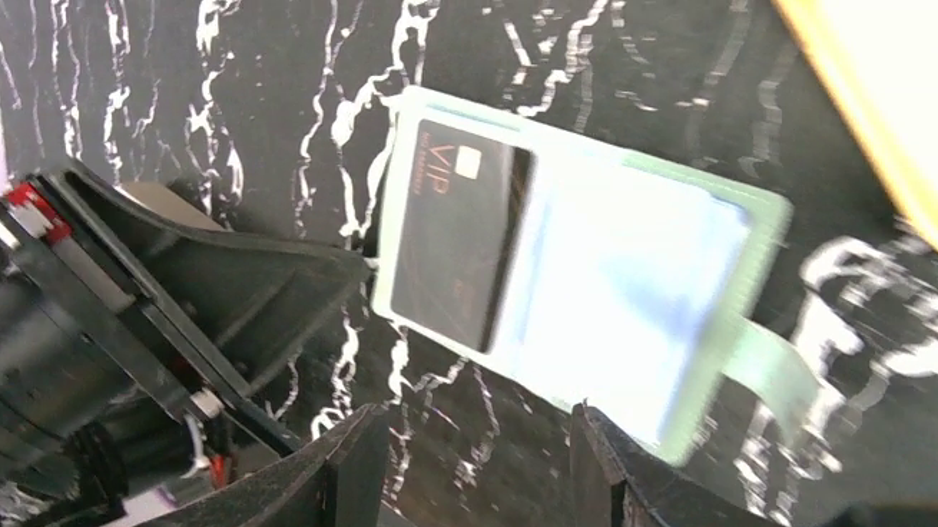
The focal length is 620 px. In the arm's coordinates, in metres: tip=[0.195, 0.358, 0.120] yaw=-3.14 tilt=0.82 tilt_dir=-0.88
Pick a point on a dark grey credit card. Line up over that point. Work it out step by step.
Dark grey credit card: pixel (470, 171)
Going straight down, the gripper lands at: (633, 333)
Gap right in the picture ≈ -0.072 m
Gap up in the picture ≈ 0.057 m
Picture right, in the arm's axes = (cos(yaw), sin(yaw)) = (cos(-3.14), sin(-3.14)) = (-1.000, -0.002)
Picture up, in the arm's axes = (-sin(yaw), cos(yaw)) = (0.002, -1.000)
Move = gap right * picture right + gap up * picture up = -0.072 * (-1.000, -0.002) + 0.057 * (0.002, -1.000) = (0.072, -0.057) m
Goal = tip + move = (0.195, 0.358) + (0.072, -0.057) = (0.267, 0.301) m
Distance to move = sqrt(0.072^2 + (-0.057)^2) = 0.092 m
Lined up before moving (within 0.02 m)? 0.092 >= 0.02, so no
